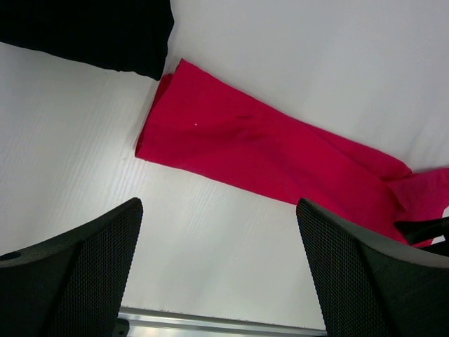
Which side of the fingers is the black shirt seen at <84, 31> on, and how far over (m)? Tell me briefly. Roughly 0.120 m to the left for the black shirt seen at <84, 31>.
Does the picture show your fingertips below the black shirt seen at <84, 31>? Yes.
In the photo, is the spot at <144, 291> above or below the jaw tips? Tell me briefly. The spot at <144, 291> appears below the jaw tips in the photo.
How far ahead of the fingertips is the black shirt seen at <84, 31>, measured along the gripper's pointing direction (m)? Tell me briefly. About 0.169 m along the axis.
